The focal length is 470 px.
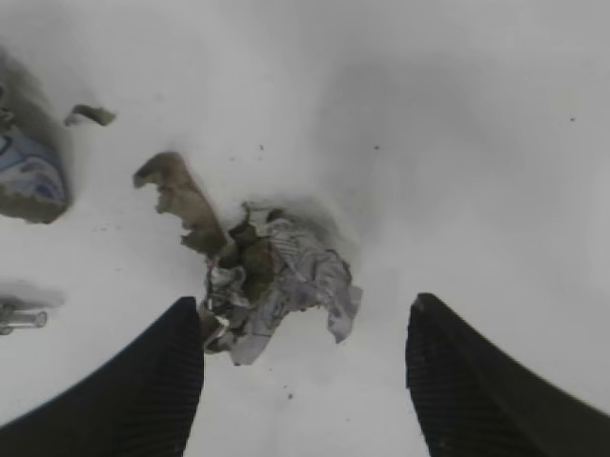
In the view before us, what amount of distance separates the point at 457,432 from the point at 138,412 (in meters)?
0.058

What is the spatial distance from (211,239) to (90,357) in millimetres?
68

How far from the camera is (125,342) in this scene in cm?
16.7

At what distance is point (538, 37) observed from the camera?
127 mm

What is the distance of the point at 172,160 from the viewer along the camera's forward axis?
140 mm

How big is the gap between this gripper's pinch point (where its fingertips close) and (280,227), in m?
0.028

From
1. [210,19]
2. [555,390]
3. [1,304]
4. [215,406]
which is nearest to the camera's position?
[555,390]

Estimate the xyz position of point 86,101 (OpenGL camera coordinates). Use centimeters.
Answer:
(-6.3, 3.1, -13.4)

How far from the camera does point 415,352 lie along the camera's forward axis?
4.44 inches

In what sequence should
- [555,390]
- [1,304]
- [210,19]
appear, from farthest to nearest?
[1,304]
[210,19]
[555,390]

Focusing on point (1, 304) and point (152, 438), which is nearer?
point (152, 438)

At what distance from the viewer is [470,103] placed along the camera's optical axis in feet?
0.440

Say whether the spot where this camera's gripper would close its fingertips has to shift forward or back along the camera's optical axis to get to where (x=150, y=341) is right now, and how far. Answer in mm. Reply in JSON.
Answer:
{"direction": "back", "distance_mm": 27}

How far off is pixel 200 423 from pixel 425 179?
0.126 m

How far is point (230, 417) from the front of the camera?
0.592 feet

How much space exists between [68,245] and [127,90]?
55 millimetres

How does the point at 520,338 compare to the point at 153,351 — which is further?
the point at 520,338

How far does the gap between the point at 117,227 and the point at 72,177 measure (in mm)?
20

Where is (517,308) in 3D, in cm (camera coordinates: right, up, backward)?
(7.2, -3.4, -16.2)

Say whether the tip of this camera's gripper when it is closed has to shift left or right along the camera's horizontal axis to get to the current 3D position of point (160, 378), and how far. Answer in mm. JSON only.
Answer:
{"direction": "left", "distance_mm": 26}

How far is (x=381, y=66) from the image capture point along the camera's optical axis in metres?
0.130

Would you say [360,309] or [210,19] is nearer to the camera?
[210,19]

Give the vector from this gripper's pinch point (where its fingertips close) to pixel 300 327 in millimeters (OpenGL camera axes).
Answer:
(-1, -16, -43)

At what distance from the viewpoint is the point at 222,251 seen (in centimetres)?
14.5

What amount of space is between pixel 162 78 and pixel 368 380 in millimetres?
126

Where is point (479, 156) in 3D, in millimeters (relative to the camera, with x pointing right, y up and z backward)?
(52, 16, -140)

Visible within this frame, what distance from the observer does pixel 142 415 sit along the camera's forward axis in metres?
0.080
